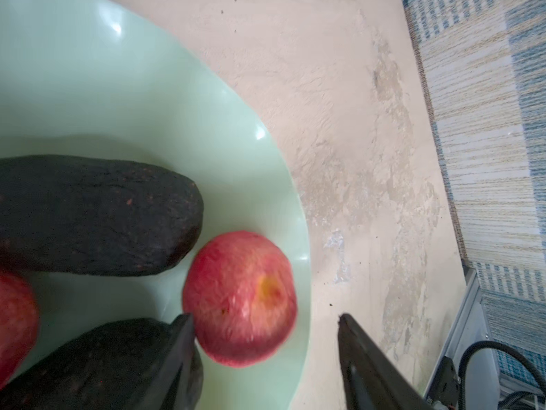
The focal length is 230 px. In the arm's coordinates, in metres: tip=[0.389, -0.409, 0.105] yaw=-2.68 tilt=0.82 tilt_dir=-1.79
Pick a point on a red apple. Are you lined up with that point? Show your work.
Red apple: pixel (239, 293)
Spot straight below the gripper: (262, 329)
Offset right in the image ≈ -0.009 m
Offset up in the image ≈ 0.015 m
Image right, in the arm's axes = (cos(yaw), sin(yaw)) = (cos(-2.68), sin(-2.68)) = (-0.895, -0.445)
Image up, in the arm's axes = (-sin(yaw), cos(yaw)) = (0.445, -0.895)
Move = offset right × image right + offset up × image up = -0.009 × (-0.895, -0.445) + 0.015 × (0.445, -0.895) = (0.015, -0.009) m
Target = tip + move = (0.389, -0.409) + (0.015, -0.009) = (0.404, -0.418) m
Length of the move = √(0.015² + (-0.009)²) = 0.017 m
Lined up (within 0.02 m)? 0.017 < 0.02, so yes
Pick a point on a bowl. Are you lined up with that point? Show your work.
Bowl: pixel (67, 78)
Spot straight below the gripper: (262, 329)
Offset right in the image ≈ -0.072 m
Offset up in the image ≈ 0.097 m
Image right, in the arm's axes = (cos(yaw), sin(yaw)) = (cos(-2.68), sin(-2.68)) = (-0.895, -0.445)
Image up, in the arm's axes = (-sin(yaw), cos(yaw)) = (0.445, -0.895)
Move = offset right × image right + offset up × image up = -0.072 × (-0.895, -0.445) + 0.097 × (0.445, -0.895) = (0.108, -0.055) m
Target = tip + move = (0.389, -0.409) + (0.108, -0.055) = (0.497, -0.464) m
Length of the move = √(0.108² + (-0.055)²) = 0.121 m
Lined up (within 0.02 m)? 0.121 ≥ 0.02, so no
